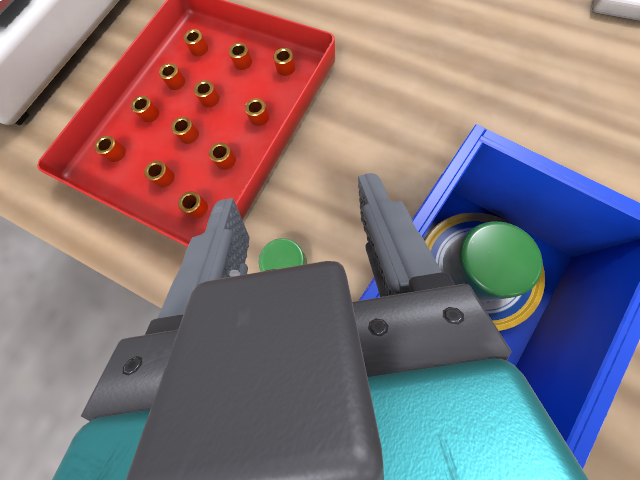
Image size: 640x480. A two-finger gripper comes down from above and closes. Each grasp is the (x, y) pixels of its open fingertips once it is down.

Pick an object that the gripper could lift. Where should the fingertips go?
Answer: [[160, 90], [190, 71]]

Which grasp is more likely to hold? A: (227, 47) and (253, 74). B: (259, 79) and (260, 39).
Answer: A

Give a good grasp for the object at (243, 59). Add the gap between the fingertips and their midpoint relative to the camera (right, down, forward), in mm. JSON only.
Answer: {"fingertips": [[225, 67], [258, 54]], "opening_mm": 46, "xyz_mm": [-102, -235, 375]}

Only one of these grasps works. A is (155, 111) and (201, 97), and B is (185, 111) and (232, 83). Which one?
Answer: B

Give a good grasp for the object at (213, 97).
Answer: [[193, 106], [225, 88]]

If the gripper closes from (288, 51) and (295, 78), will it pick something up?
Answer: Yes

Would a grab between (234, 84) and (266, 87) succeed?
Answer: No

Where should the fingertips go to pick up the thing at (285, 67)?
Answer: [[267, 70], [303, 62]]

